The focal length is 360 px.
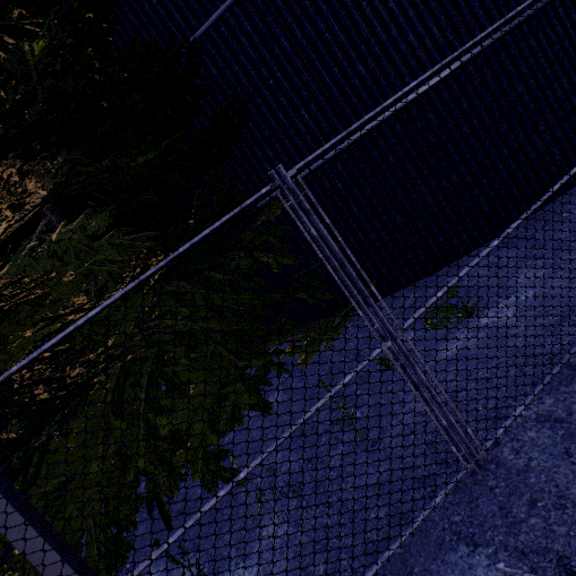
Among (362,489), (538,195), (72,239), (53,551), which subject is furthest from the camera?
(538,195)

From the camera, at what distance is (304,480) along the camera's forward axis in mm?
4600

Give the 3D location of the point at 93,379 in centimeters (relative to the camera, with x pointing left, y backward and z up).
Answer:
(202, -368, -93)

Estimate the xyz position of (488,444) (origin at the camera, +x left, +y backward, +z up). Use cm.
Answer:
(-177, -348, -137)

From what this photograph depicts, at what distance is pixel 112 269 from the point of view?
4.01 metres

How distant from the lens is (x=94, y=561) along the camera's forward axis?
367 centimetres

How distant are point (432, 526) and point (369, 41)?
665 centimetres

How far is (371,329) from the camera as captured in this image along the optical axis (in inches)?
119

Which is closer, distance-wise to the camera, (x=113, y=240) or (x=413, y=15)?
(x=113, y=240)

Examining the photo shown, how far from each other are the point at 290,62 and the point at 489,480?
6389 millimetres

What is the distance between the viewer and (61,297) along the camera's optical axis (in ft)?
14.5

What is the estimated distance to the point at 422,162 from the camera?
6458 millimetres

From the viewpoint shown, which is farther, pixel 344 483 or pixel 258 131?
pixel 258 131

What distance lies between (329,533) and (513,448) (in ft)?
6.24

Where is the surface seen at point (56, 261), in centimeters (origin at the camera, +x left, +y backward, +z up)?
(328, -487, 38)

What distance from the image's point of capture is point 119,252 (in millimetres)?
4548

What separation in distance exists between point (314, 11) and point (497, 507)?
6.96m

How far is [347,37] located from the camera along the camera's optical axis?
585cm

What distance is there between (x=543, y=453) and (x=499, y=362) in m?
1.23

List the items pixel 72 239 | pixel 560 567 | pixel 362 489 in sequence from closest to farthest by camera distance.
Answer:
pixel 560 567
pixel 362 489
pixel 72 239

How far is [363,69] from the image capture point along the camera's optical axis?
6004mm

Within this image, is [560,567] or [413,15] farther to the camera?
[413,15]

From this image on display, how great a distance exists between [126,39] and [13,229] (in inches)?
175
